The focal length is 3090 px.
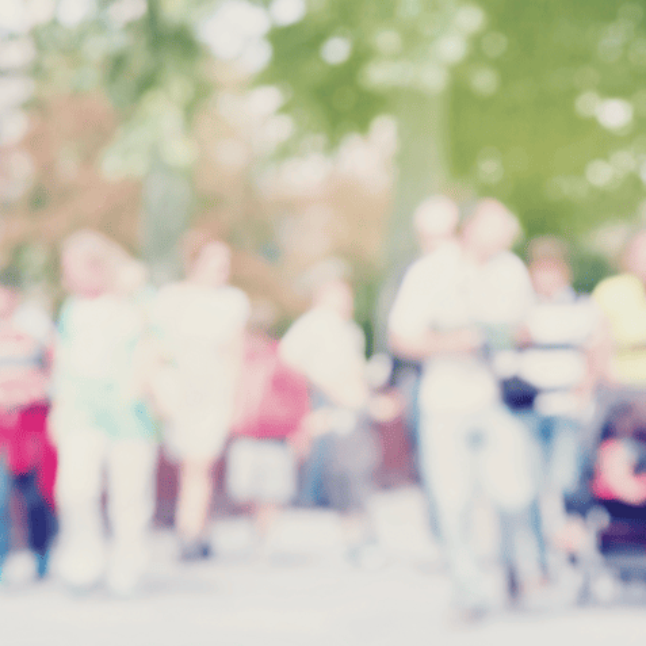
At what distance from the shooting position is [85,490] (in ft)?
52.4

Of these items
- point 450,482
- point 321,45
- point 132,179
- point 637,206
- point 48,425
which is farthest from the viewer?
point 637,206

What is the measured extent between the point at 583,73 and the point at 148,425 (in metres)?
24.7

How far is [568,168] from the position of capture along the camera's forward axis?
1697 inches

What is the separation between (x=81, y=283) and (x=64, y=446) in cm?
86

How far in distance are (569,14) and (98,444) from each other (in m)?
22.8

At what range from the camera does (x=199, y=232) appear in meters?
17.8

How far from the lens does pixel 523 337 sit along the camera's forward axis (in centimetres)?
1653

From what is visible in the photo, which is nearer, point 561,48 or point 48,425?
point 48,425

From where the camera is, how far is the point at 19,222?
72.8 metres

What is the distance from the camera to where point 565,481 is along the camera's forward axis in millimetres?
16643

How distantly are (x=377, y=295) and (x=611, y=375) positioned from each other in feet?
85.5

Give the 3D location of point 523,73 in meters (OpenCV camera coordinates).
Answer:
(2.59, -3.23, 39.97)

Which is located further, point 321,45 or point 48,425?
point 321,45

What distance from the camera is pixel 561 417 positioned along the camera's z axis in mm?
16531

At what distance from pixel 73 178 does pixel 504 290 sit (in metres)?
60.1

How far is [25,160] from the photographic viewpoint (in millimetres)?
75437

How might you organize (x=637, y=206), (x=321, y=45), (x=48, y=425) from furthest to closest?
1. (x=637, y=206)
2. (x=321, y=45)
3. (x=48, y=425)

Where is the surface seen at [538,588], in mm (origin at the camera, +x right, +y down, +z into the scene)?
(1064, 1312, 15280)

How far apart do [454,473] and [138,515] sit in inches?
97.3

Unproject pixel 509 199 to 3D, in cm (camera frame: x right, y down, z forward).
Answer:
(269, -178, 4451)

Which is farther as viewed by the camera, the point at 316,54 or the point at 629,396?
the point at 316,54

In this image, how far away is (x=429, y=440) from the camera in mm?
14378
